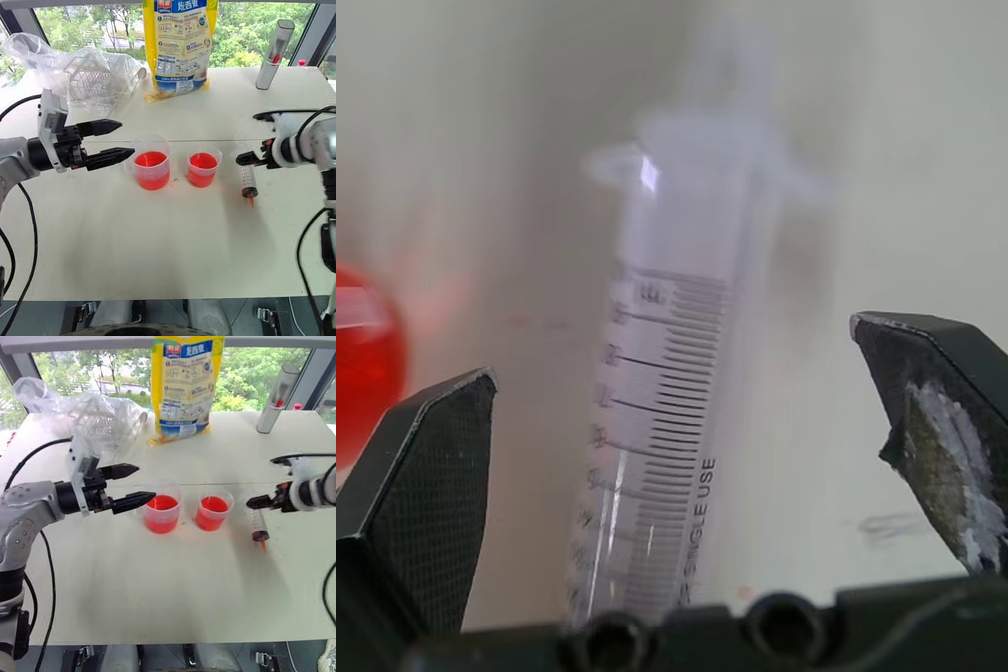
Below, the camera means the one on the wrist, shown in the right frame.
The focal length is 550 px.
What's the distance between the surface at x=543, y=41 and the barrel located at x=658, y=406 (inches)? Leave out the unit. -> 4.0
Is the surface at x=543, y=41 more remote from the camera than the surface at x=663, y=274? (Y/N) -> Y
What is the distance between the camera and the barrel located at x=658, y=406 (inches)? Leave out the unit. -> 3.8
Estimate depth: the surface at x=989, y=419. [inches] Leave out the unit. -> 2.7
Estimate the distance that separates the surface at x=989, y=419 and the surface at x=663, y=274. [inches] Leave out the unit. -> 2.4
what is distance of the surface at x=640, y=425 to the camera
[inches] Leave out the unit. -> 3.8
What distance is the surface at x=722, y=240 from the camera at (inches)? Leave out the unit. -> 4.3
